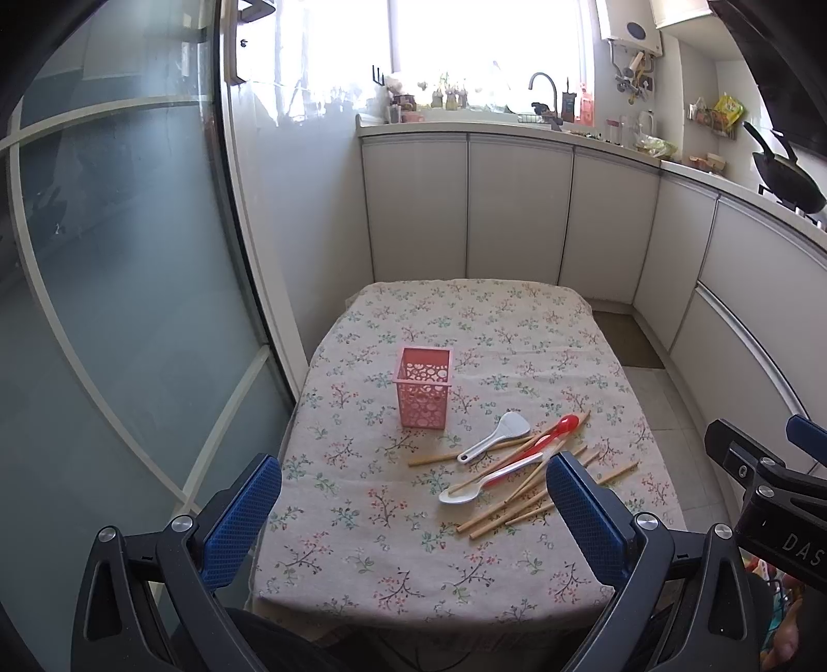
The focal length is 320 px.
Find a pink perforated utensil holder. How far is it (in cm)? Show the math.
Pixel: (423, 369)
Opposite edges: (418, 427), (424, 347)
Size in pixels = √((424 - 418)² + (427 - 347)²) = 80 px
Physical size ≈ 12.0 cm
Depth = focal length · physical size / size in pixels = 320 · 12.0 / 80 = 48.0 cm
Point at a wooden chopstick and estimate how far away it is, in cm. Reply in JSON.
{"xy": [512, 442], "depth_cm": 45.2}
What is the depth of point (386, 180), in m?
1.093
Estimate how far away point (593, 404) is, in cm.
49.8
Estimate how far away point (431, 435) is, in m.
0.474
